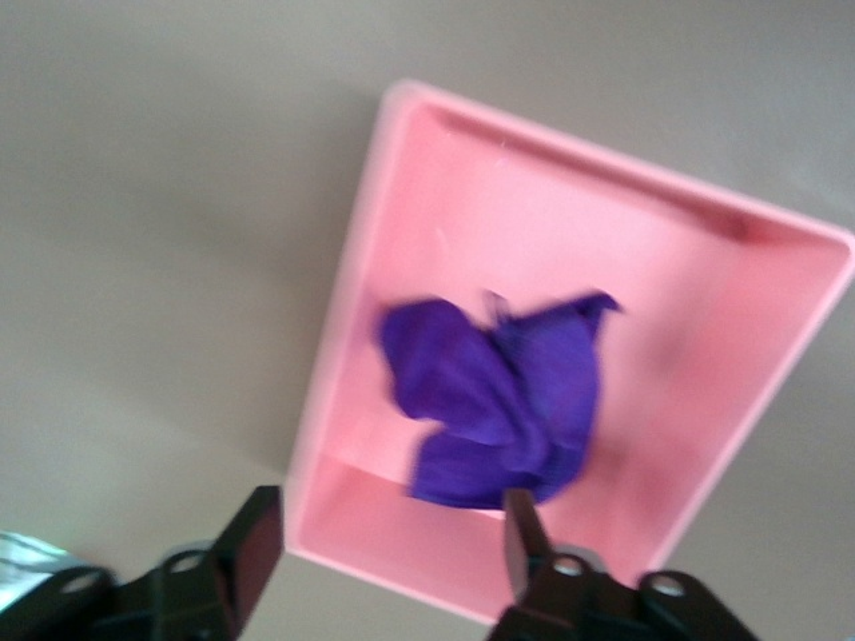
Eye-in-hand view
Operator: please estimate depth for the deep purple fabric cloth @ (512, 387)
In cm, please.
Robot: 36.7 cm
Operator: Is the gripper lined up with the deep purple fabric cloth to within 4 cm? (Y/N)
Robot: N
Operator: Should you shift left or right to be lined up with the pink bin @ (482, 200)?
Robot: Right
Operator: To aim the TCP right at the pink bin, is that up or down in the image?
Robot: Up
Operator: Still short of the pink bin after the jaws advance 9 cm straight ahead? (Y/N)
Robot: Y
